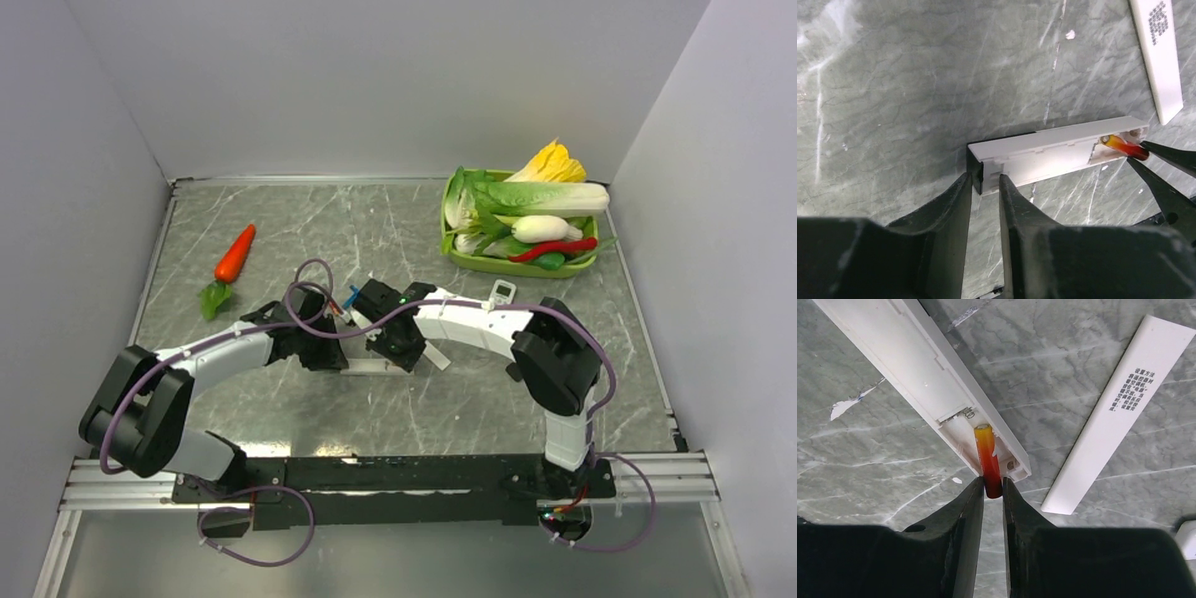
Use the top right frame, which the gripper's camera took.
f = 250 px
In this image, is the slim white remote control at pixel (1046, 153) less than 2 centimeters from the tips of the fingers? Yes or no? no
